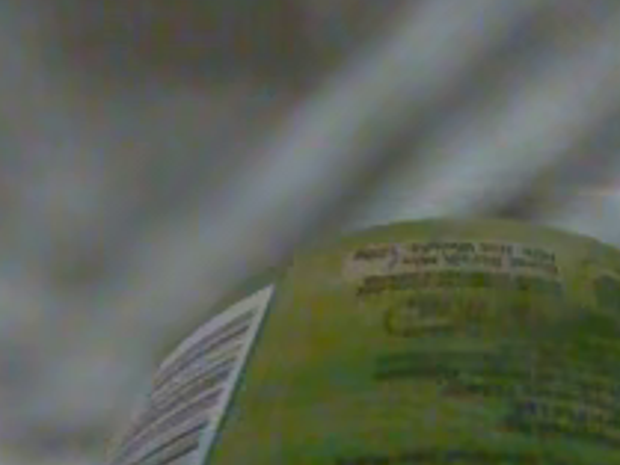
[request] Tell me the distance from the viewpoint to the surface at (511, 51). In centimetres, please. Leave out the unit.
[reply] 15
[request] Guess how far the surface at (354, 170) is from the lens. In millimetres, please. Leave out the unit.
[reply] 164
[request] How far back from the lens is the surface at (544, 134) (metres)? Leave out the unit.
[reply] 0.16
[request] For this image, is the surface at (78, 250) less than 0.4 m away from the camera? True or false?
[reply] True
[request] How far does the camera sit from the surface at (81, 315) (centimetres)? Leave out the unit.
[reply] 18
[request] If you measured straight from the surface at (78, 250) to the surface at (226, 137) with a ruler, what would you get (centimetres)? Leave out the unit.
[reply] 3
